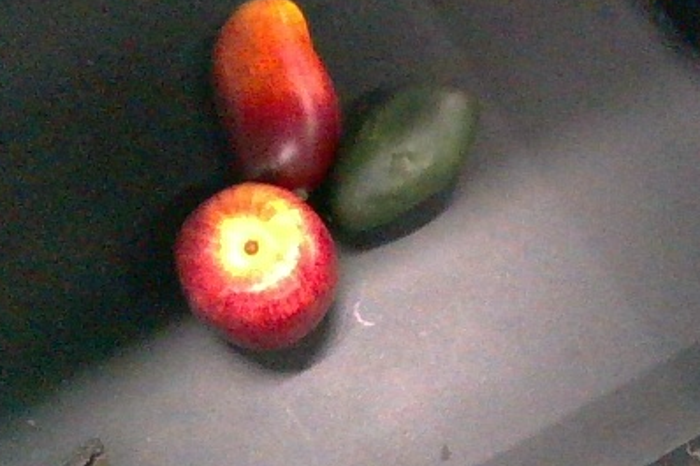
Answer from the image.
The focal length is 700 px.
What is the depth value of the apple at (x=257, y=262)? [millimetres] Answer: 303 millimetres
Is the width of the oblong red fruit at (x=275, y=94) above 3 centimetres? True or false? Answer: true
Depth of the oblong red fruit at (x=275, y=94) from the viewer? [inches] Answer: 13.6 inches
